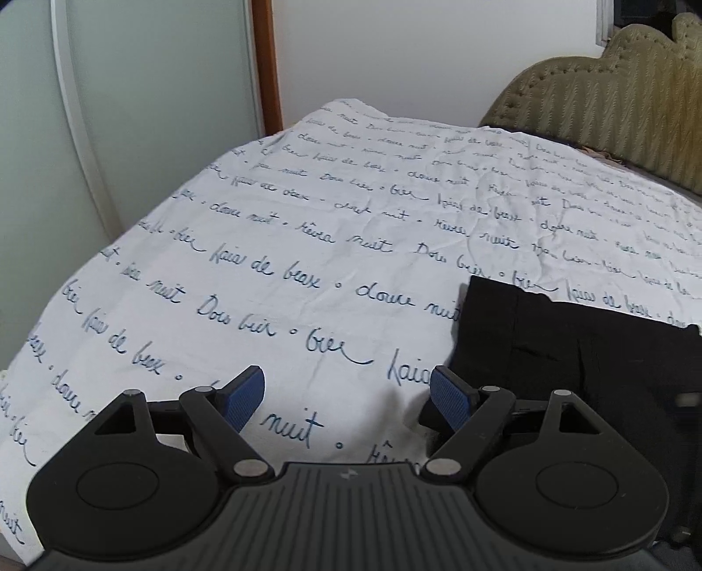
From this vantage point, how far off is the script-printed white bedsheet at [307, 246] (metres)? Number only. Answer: 0.317
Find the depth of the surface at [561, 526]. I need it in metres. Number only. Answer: 0.037
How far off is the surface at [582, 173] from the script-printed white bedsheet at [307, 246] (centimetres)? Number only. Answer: 55.8
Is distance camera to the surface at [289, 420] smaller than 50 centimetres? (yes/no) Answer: Yes
